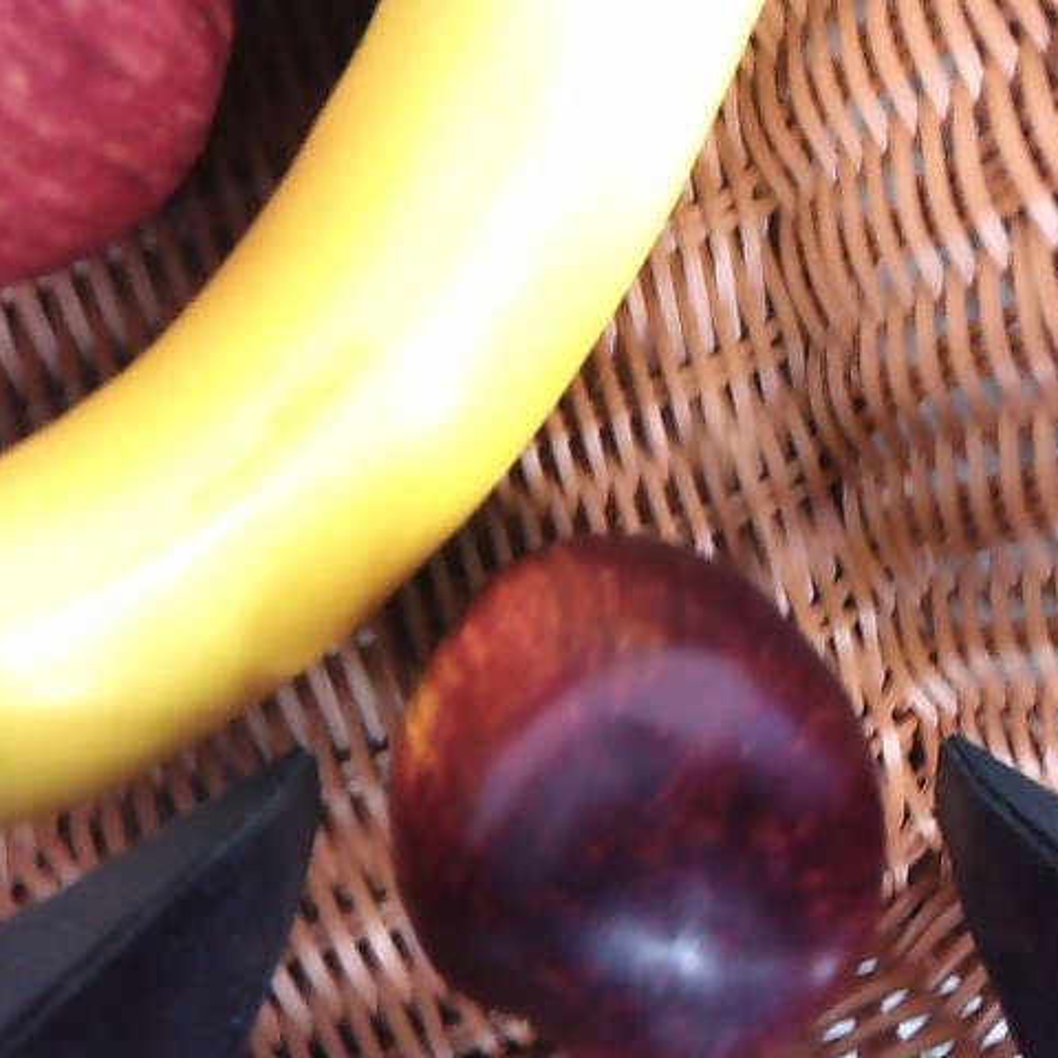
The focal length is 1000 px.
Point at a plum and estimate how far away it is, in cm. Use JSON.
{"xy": [642, 801], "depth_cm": 10.0}
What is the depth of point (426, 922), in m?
0.109
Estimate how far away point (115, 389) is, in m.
0.115
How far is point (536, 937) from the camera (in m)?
0.101
